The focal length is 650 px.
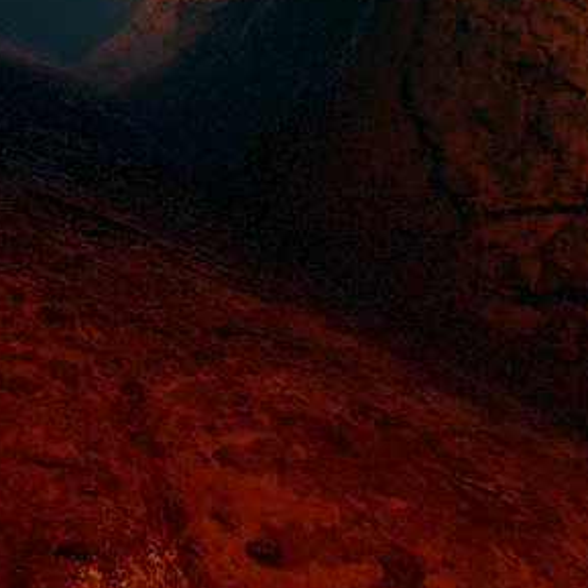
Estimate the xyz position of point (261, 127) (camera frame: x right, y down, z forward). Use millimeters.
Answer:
(-398, -1814, 7027)

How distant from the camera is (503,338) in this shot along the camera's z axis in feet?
14.0

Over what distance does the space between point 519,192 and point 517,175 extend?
14 cm

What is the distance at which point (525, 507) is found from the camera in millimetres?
2280

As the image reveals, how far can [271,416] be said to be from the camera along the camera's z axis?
6.93 feet

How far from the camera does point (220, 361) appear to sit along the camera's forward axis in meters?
2.42

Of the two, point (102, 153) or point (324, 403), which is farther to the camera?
point (102, 153)

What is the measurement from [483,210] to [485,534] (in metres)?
2.97

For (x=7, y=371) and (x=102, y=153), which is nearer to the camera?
(x=7, y=371)

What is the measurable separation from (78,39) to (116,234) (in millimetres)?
14320

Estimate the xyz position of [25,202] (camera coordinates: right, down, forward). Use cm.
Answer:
(-135, -46, 304)

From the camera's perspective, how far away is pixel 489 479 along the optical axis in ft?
7.76

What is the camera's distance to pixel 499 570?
187 cm

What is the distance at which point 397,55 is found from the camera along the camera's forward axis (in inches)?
214

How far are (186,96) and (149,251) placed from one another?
544cm

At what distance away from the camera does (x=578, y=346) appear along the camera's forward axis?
4204 mm

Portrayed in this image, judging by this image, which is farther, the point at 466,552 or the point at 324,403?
the point at 324,403

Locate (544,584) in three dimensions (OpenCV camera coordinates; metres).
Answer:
(0.62, 0.75, 1.91)

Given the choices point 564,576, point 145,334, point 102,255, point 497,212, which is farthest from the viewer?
point 497,212

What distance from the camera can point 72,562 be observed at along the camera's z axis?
4.07 feet

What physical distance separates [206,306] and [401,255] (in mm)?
2093

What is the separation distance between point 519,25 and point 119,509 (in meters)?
4.56

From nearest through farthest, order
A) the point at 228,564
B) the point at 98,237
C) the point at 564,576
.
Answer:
the point at 228,564, the point at 564,576, the point at 98,237
